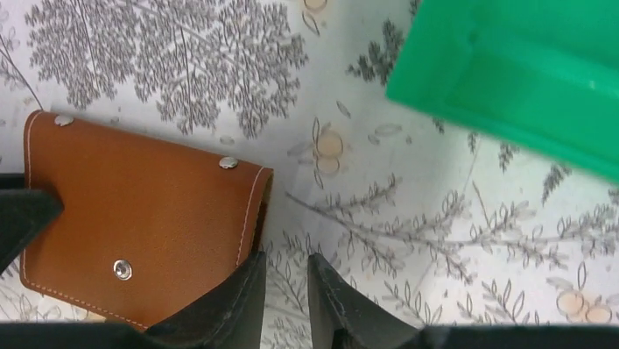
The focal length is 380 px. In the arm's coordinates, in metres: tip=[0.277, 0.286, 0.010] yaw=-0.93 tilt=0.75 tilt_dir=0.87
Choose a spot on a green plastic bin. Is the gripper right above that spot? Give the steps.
Green plastic bin: at (530, 69)
Going straight down, the gripper lands at: (288, 257)
Offset right in the image: about 0.069 m
Offset up in the image: about 0.061 m
Image right, in the arm's axes = (cos(yaw), sin(yaw)) = (cos(-0.93), sin(-0.93)) = (0.598, -0.802)
Image up, in the arm's axes = (-sin(yaw), cos(yaw)) = (0.802, 0.598)
Move = offset right * image right + offset up * image up = 0.069 * (0.598, -0.802) + 0.061 * (0.802, 0.598) = (0.090, -0.019) m
New position = tip + move = (0.277, 0.286) + (0.090, -0.019) = (0.367, 0.267) m
Length of the move = sqrt(0.090^2 + (-0.019)^2) = 0.092 m
Lined up (within 0.02 m)? 0.092 >= 0.02, so no
